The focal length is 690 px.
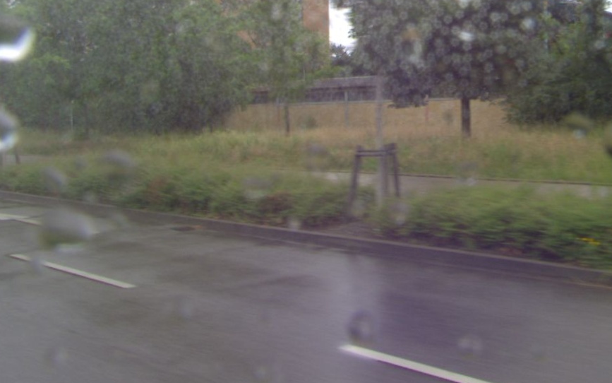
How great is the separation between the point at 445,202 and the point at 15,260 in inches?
207

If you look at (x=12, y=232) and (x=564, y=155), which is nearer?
(x=12, y=232)

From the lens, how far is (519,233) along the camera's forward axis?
300 inches

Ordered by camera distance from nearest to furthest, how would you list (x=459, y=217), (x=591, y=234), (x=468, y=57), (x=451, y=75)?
1. (x=591, y=234)
2. (x=459, y=217)
3. (x=468, y=57)
4. (x=451, y=75)

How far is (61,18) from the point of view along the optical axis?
32860mm

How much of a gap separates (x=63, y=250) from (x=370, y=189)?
4.42 metres

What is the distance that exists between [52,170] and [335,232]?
362 inches

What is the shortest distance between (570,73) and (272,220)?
59.4 ft

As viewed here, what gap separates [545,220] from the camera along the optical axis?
7.36 m

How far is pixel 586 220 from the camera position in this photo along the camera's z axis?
7.12 meters

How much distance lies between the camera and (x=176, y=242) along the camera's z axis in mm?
9916

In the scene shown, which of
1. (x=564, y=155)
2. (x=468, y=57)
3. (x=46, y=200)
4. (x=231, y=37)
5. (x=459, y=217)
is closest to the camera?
(x=459, y=217)

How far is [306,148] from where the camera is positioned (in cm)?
2093

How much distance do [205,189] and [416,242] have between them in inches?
187

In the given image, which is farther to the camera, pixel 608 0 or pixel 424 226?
pixel 608 0

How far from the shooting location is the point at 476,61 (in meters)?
20.3

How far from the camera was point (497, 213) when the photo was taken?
788cm

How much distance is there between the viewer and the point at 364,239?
29.6 feet

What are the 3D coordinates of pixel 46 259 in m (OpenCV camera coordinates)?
(-3.05, 0.76, 8.75)

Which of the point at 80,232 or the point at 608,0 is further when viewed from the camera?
the point at 608,0

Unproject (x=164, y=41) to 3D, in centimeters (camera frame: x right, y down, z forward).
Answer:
(-617, -637, 3094)

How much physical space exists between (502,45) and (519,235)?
13.5 meters

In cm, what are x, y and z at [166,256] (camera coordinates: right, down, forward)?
(-168, 75, 884)
